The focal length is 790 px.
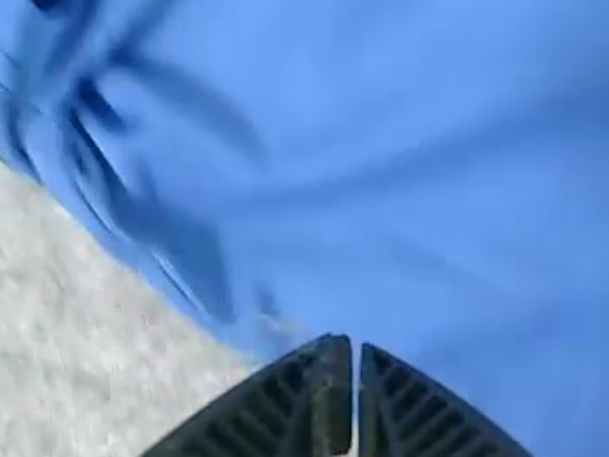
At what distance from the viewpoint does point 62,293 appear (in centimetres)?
23.1

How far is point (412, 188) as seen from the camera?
206 mm

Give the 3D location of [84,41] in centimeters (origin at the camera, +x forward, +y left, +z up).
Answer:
(20.2, 5.3, 4.6)

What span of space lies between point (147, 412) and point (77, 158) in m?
0.080

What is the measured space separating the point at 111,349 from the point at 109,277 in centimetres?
2.3

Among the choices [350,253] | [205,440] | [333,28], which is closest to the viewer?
[205,440]

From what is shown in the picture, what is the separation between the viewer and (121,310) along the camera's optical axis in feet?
0.758

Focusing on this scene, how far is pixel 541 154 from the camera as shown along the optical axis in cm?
19.8

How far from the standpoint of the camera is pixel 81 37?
0.202 m

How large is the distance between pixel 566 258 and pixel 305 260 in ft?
0.235

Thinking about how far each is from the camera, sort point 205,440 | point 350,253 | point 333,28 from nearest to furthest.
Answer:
point 205,440, point 333,28, point 350,253

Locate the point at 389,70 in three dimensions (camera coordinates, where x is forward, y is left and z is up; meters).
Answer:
(0.195, -0.021, 0.039)

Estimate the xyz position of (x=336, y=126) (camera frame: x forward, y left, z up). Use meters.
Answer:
(0.202, -0.008, 0.026)

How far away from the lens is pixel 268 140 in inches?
8.12

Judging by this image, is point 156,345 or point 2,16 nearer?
point 2,16

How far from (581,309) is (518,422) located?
42 millimetres

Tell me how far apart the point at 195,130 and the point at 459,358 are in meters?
0.097

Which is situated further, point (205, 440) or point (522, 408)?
point (522, 408)

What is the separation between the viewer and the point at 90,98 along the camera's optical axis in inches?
8.19

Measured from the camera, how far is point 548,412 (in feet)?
0.748

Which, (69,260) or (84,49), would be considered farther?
(69,260)

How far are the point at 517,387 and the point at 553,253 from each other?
4.4cm

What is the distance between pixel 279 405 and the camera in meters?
0.116
